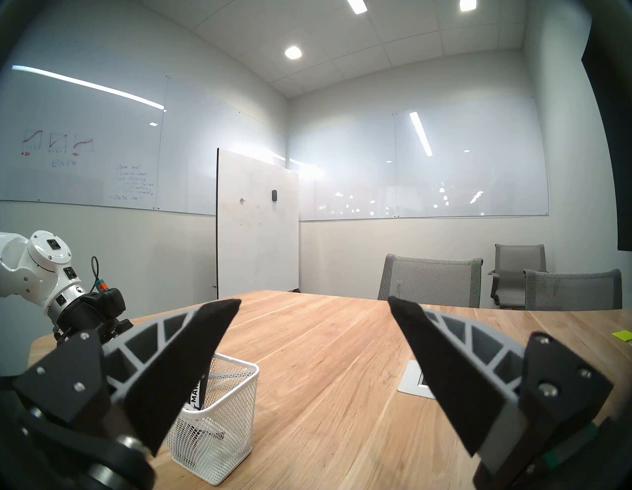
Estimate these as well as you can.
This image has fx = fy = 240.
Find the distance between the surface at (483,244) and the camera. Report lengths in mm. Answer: Around 2195 millimeters.
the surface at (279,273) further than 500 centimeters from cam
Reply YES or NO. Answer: NO
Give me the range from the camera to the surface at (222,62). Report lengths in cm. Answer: 230.4 centimeters, roughly.
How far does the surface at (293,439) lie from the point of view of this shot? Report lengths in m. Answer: It's 0.278 meters away.
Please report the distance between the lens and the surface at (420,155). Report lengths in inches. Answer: Looks like 97.5 inches.
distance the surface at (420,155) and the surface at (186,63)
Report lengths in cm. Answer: Around 252.5 centimeters, point to point.
